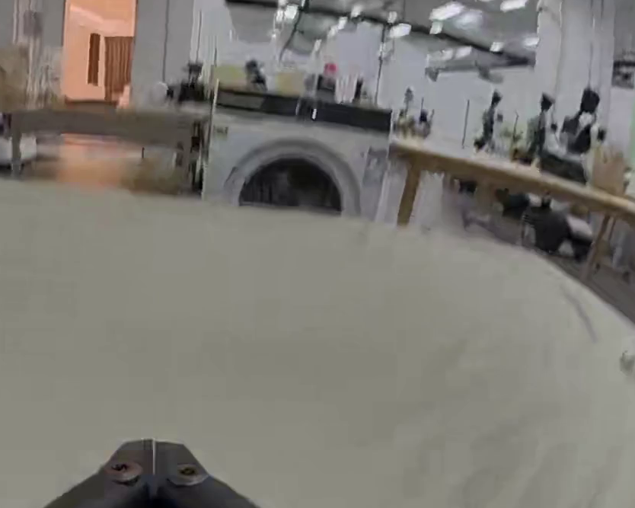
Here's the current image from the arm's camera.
<question>What distance separates point (180, 116) from the camera?</question>
<answer>1.41 metres</answer>
<question>What distance separates point (253, 16) from the camera?</question>
<answer>7.39 metres</answer>
<question>What distance separates point (95, 242) from the camera?</question>
<answer>0.59 metres</answer>
<question>What distance separates point (34, 224) from the camera?</question>
<answer>0.61 metres</answer>
<question>What distance separates point (489, 222) from the camera?</question>
<answer>4.65 metres</answer>
<question>What distance separates point (141, 254) from the camera?</question>
<answer>0.58 metres</answer>
<question>What is the distance between the camera and point (324, 113)?</question>
<answer>1.35 metres</answer>
